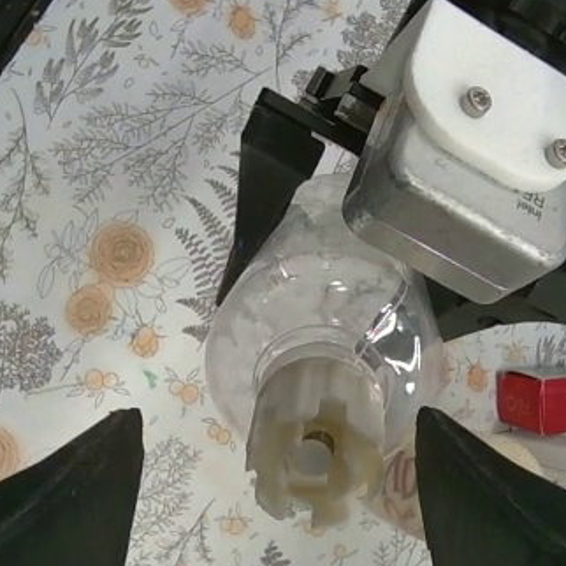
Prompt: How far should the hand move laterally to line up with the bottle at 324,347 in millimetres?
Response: 11 millimetres right

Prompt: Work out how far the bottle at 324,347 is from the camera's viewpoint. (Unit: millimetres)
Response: about 164 millimetres

